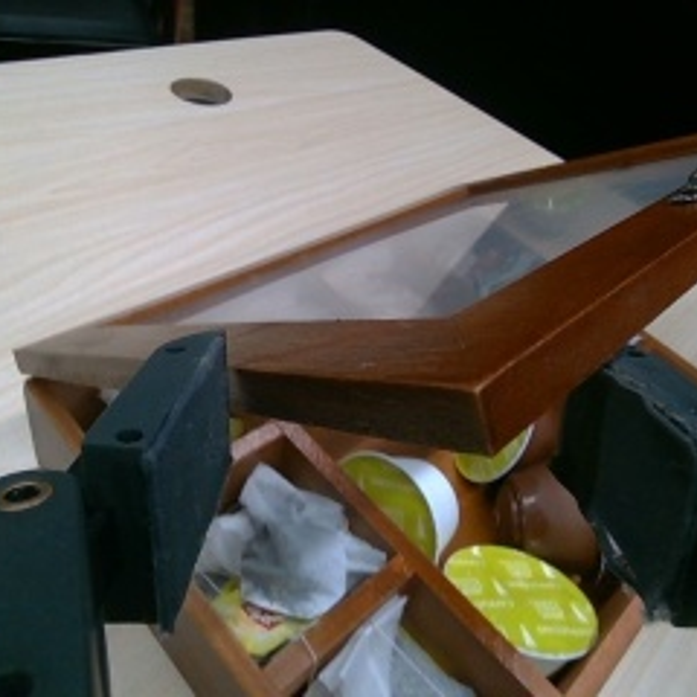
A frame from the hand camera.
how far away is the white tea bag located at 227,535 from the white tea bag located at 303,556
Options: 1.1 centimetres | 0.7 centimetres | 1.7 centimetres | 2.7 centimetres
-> 2.7 centimetres
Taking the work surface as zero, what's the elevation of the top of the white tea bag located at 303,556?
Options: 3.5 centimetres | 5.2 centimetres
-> 5.2 centimetres
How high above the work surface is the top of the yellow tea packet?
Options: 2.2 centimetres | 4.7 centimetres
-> 4.7 centimetres
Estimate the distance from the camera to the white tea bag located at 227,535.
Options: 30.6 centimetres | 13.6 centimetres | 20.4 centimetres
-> 20.4 centimetres
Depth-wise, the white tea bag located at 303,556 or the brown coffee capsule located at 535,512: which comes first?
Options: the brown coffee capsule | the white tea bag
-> the white tea bag
